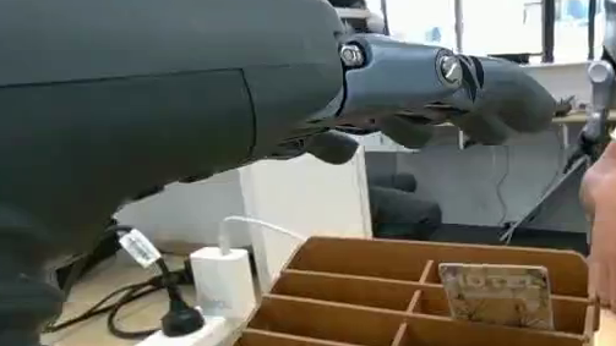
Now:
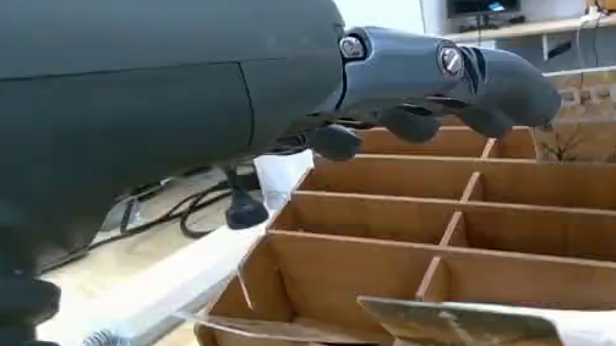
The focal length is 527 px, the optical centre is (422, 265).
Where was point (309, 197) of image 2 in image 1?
[259, 336]
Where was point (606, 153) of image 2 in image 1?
[505, 318]
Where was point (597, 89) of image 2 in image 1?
[495, 278]
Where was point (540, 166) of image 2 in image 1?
[455, 324]
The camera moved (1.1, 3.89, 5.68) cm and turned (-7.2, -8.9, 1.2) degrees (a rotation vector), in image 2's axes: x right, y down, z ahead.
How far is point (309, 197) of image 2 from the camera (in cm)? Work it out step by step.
Same point in image 1: (259, 336)
Lens distortion: small
Corrected for the turn = (259, 336) rotated by (7.2, 8.9, -1.2) degrees = (347, 270)
Disparity in y = 270 - 197 = 73 px
Pixels from centre = 270 - 265 = 5 px
Depth = (focal length × move down - pixels from centre × move ahead) / disparity = (527 × 3.89 - 5 × 5.68) / 73 = (2050.03 - 28.4) / 73 = 2021.63 / 73 = 27.7 cm
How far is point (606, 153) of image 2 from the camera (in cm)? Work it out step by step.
Same point in image 1: (505, 318)
Lens distortion: small
Corrected for the turn = (505, 318) rotated by (7.2, 8.9, -1.2) degrees = (592, 250)
Disparity in y = 250 - 153 = 97 px
Pixels from centre = 250 - 265 = -15 px
Depth = (focal length × move down - pixels from centre × move ahead) / disparity = (527 × 3.89 - (-15) × 5.68) / 97 = (2050.03 - (-85.2)) / 97 = 2135.23 / 97 = 22.0 cm
